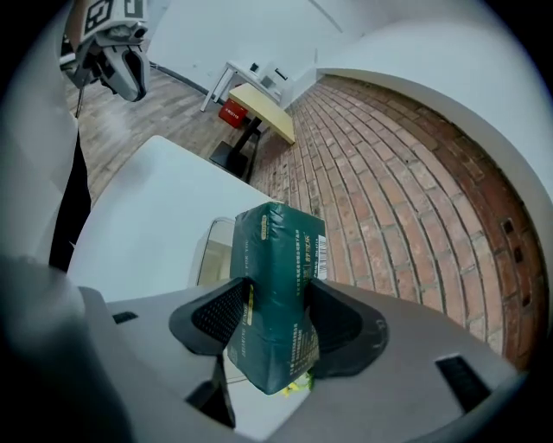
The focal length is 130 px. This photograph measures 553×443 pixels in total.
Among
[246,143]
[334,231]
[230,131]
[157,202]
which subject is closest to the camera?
[157,202]

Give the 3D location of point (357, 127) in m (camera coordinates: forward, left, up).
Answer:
(0.542, -0.411, 0.477)

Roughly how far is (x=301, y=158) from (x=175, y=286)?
34.62 inches

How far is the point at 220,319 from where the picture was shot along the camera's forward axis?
0.06 metres

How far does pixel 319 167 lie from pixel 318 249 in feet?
2.14

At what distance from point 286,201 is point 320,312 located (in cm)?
70.4

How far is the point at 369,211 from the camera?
1.272ft

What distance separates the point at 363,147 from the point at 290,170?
471 mm

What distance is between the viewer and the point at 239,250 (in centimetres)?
10.7

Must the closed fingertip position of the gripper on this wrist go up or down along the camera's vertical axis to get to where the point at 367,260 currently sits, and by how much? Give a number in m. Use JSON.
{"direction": "down", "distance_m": 0.073}

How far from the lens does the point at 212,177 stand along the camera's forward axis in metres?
0.30

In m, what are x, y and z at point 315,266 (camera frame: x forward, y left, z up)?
(0.098, -0.029, -0.037)

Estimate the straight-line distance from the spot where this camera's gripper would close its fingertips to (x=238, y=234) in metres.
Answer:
0.05

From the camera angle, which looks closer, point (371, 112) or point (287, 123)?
point (371, 112)

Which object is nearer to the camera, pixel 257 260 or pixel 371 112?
pixel 257 260

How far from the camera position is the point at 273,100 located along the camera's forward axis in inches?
51.15

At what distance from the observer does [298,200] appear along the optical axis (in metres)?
0.68

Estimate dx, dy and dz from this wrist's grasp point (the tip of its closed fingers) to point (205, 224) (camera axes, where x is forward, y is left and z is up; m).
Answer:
(0.146, 0.146, 0.041)

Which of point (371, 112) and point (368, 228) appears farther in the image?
point (371, 112)

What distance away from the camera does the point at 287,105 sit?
1.65 m

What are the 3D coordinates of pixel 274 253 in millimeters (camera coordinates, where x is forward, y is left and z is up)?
(85, 3, -23)

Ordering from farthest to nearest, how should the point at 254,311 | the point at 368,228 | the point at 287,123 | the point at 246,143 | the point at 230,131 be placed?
the point at 246,143, the point at 230,131, the point at 287,123, the point at 368,228, the point at 254,311

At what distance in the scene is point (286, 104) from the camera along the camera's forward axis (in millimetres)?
1637

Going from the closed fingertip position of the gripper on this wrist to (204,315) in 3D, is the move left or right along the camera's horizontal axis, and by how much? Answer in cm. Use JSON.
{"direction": "left", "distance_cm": 2.8}

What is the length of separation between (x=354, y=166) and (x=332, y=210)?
8.59 inches

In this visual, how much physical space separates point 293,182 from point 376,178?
467mm

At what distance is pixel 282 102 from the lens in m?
1.62
